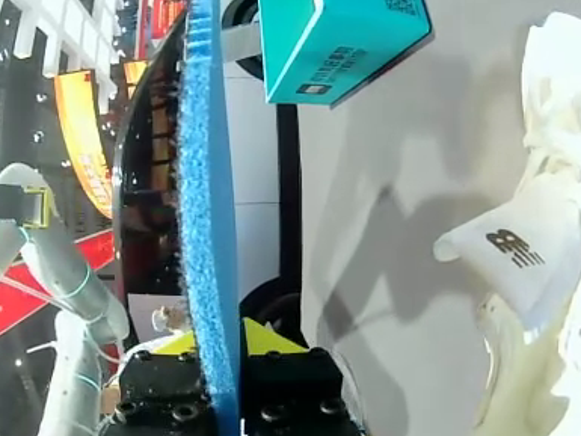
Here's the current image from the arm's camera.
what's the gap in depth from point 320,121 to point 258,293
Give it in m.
1.85
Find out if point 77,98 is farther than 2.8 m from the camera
yes
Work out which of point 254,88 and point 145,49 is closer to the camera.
point 254,88
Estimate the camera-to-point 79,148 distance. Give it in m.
5.59
